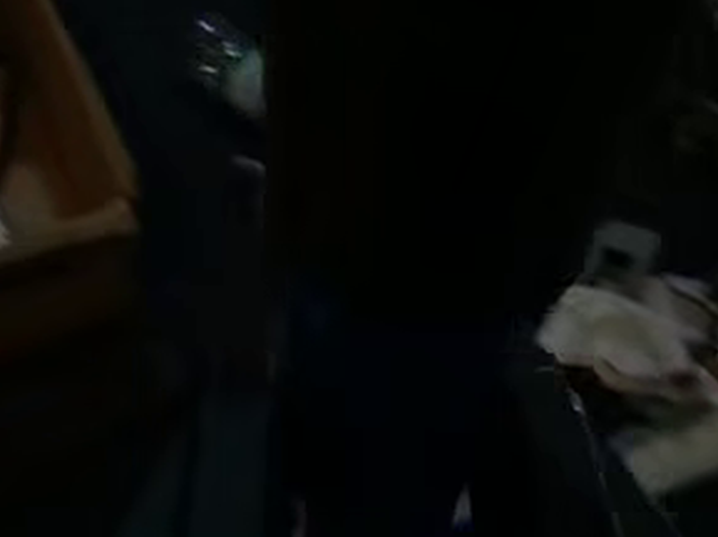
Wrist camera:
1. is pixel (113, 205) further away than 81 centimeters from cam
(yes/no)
No
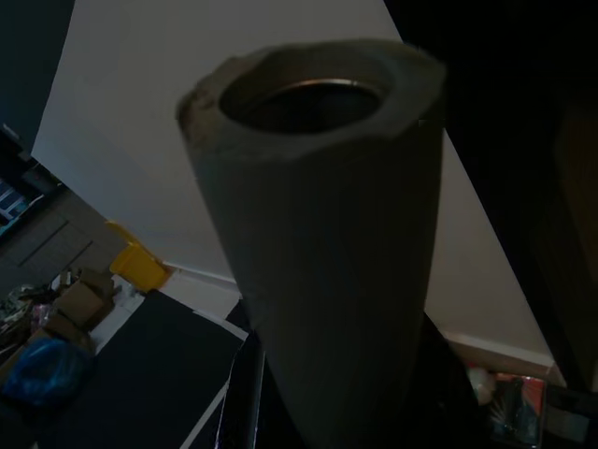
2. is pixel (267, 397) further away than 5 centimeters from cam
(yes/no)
Yes
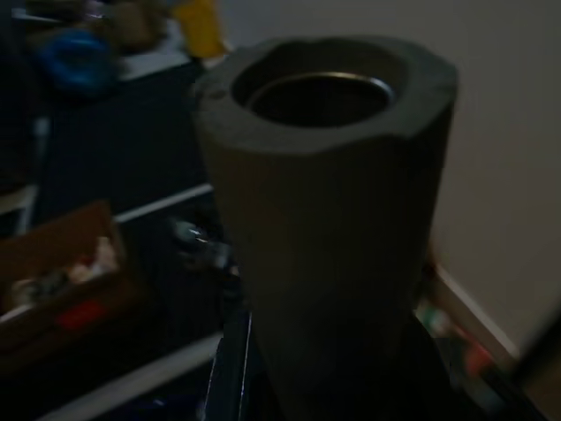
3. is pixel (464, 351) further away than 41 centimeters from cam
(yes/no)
Yes
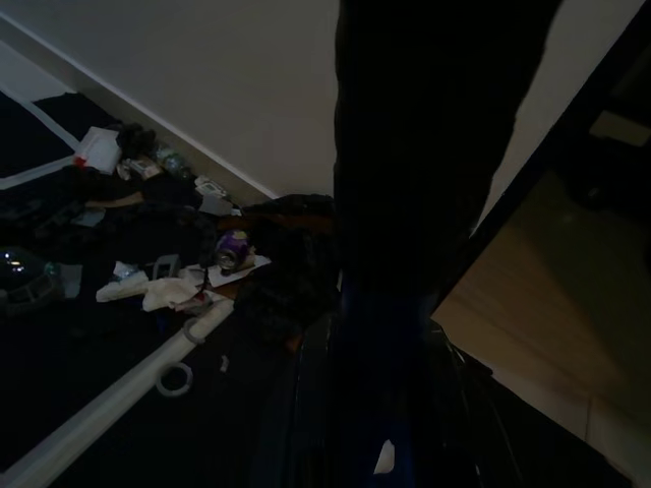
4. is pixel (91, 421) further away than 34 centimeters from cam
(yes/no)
Yes
